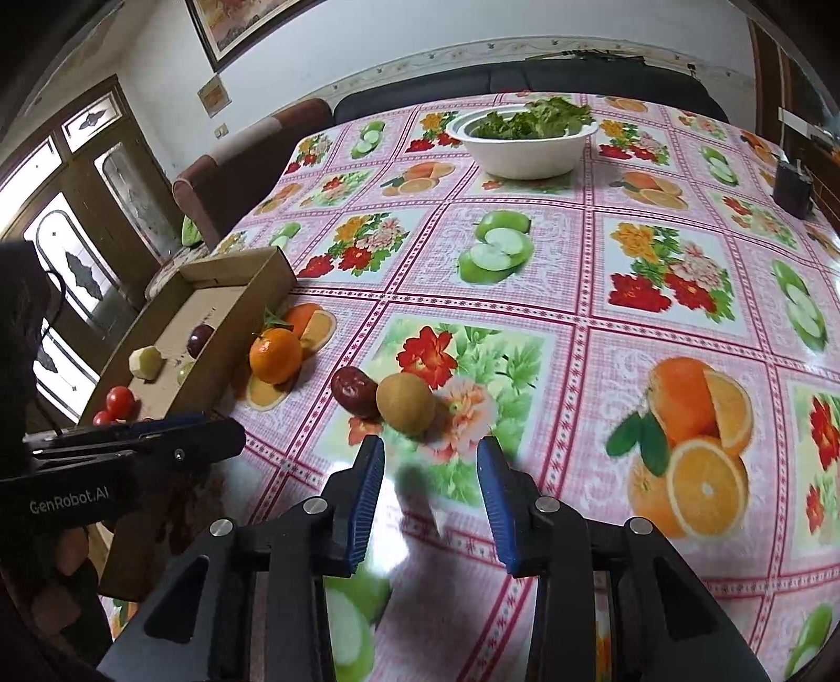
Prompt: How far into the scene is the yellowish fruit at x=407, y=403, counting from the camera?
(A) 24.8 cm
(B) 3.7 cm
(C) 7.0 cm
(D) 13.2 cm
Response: D

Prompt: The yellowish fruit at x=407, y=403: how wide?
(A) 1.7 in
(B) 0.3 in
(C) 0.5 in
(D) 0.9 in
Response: D

